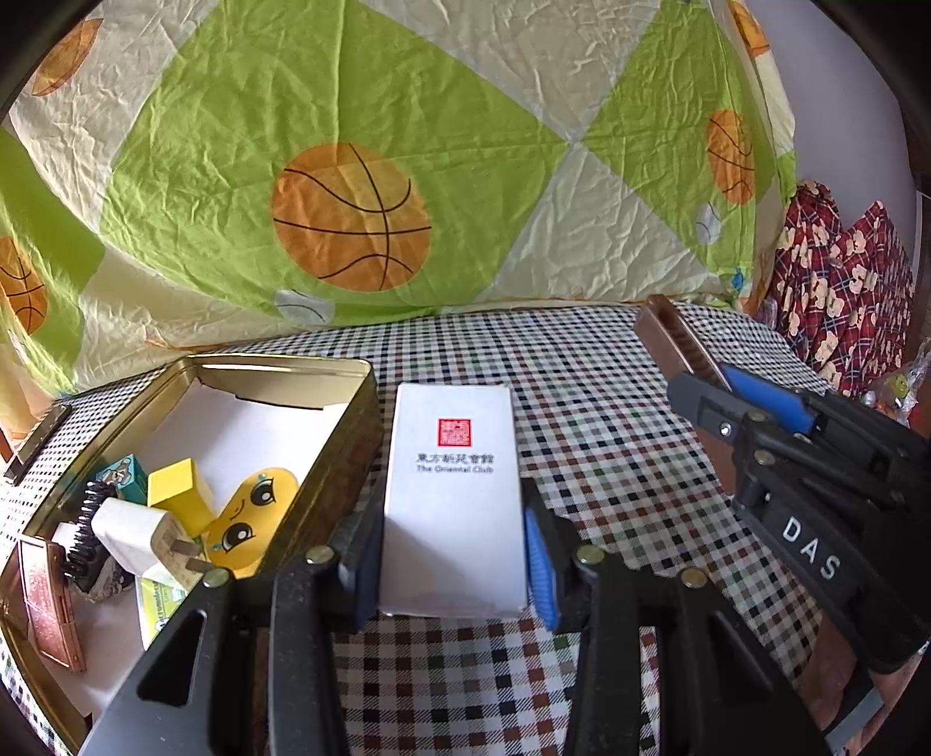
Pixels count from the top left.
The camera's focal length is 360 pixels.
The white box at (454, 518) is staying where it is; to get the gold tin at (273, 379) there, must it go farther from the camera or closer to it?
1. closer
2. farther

1

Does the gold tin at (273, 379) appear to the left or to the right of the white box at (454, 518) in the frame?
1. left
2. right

1

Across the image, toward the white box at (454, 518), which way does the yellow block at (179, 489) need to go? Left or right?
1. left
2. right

2

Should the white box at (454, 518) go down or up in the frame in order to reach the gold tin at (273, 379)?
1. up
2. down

1

